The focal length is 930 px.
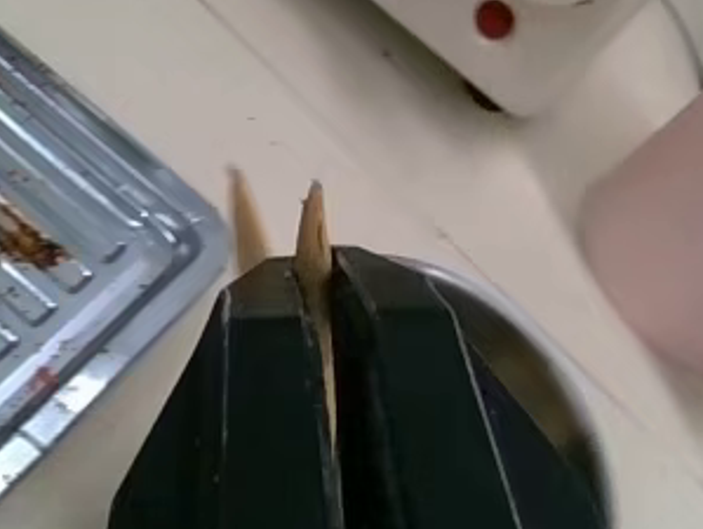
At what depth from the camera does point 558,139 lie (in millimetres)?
360

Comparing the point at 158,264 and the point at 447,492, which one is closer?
the point at 447,492

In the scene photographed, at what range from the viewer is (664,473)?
0.287 meters

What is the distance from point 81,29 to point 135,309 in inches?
4.08

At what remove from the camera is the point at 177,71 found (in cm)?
28.7

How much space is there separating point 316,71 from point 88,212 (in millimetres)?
113

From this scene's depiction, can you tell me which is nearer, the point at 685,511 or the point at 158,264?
the point at 158,264

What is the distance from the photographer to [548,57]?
30.7cm

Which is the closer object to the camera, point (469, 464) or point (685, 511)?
point (469, 464)

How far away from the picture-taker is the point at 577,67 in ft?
1.015

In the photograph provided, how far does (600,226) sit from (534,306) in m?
0.050

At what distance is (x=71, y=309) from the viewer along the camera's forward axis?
0.219 metres

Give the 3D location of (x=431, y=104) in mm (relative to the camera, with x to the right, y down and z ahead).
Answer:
(28, -58, 337)

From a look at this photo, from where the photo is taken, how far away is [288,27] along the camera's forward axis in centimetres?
32.5

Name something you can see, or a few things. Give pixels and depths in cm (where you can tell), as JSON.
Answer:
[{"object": "wooden skewer", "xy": [311, 231], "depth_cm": 10.2}, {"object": "steel cup", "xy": [532, 372]}]

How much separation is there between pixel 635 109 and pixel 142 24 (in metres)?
0.213

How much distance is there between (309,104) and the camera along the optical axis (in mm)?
308

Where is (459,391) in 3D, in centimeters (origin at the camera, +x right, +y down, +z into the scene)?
(0.8, 0.9, 7.1)
